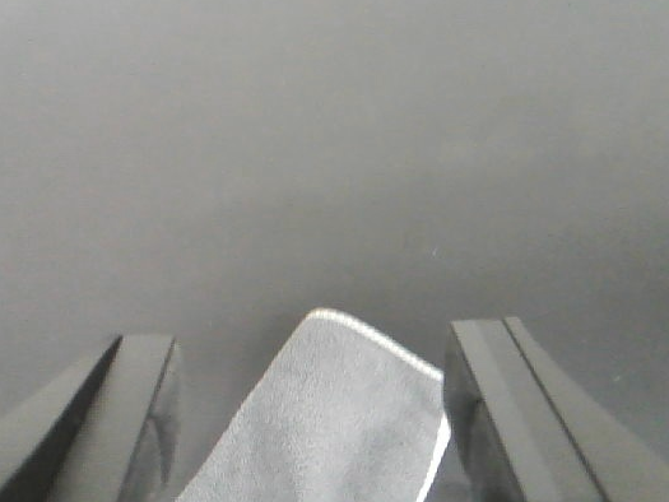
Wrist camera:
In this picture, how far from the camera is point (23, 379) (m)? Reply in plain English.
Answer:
Along the camera's viewing axis, point (23, 379) is 0.36 meters out.
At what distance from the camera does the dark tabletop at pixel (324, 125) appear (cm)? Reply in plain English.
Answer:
The distance from the camera to the dark tabletop at pixel (324, 125) is 44 centimeters.
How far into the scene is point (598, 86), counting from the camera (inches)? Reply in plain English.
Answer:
The z-distance from the camera to point (598, 86) is 18 inches.
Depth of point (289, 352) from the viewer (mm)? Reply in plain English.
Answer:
Point (289, 352) appears at a camera distance of 344 millimeters.
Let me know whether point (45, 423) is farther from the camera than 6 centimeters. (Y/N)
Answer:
Y
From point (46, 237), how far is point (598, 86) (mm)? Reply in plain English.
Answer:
The straight-line distance between point (46, 237) and point (598, 86) is 396 millimeters.
